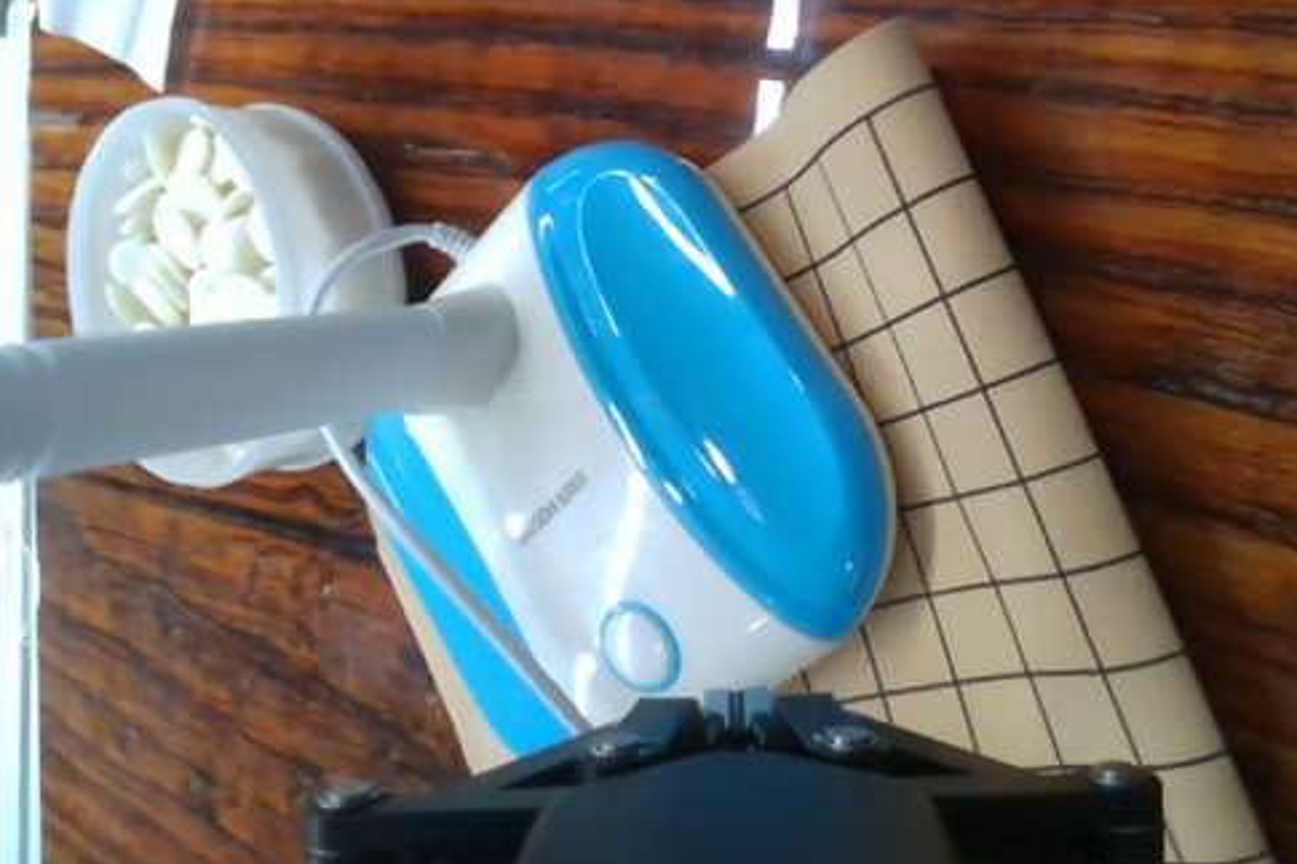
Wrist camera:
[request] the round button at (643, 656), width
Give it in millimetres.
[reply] 26 mm
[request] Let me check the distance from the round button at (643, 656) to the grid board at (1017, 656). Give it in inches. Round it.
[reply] 4 in
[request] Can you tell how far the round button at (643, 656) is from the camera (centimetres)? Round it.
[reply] 33 cm
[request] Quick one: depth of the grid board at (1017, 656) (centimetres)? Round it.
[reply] 29 cm
